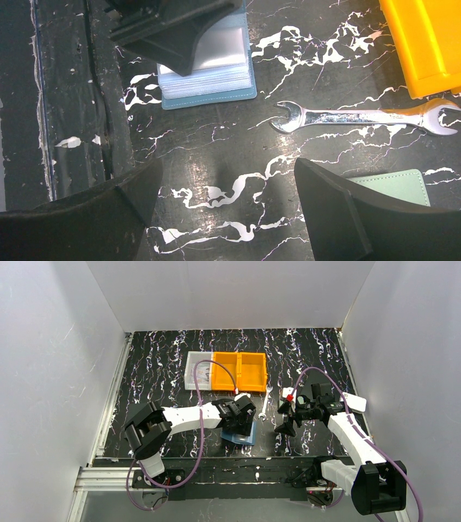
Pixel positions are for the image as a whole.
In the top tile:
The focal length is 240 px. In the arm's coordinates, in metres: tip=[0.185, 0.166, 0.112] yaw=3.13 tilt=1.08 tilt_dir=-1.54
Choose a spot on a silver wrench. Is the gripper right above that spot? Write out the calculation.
Silver wrench: at (359, 117)
Where the gripper would land: (230, 168)
Gap right in the image: about 0.133 m
Gap up in the image: about 0.050 m
Image right, in the arm's axes = (cos(yaw), sin(yaw)) = (cos(3.13), sin(3.13)) = (-1.000, 0.012)
Image up, in the arm's axes = (-sin(yaw), cos(yaw)) = (-0.012, -1.000)
Move = gap right * image right + gap up * image up = 0.133 * (-1.000, 0.012) + 0.050 * (-0.012, -1.000) = (-0.134, -0.048) m
New position = tip + move = (0.185, 0.166) + (-0.134, -0.048) = (0.051, 0.118) m
Distance to move = sqrt((-0.134)^2 + (-0.048)^2) = 0.142 m
Lined up (within 0.02 m)? 0.142 >= 0.02, so no
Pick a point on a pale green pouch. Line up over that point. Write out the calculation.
Pale green pouch: at (397, 187)
Where the gripper would land: (230, 168)
Gap right in the image: about 0.146 m
Gap up in the image: about -0.020 m
Image right, in the arm's axes = (cos(yaw), sin(yaw)) = (cos(3.13), sin(3.13)) = (-1.000, 0.012)
Image up, in the arm's axes = (-sin(yaw), cos(yaw)) = (-0.012, -1.000)
Move = gap right * image right + gap up * image up = 0.146 * (-1.000, 0.012) + (-0.020) * (-0.012, -1.000) = (-0.146, 0.022) m
New position = tip + move = (0.185, 0.166) + (-0.146, 0.022) = (0.039, 0.188) m
Distance to move = sqrt((-0.146)^2 + 0.022^2) = 0.148 m
Lined up before the move (within 0.02 m)? 0.148 >= 0.02, so no
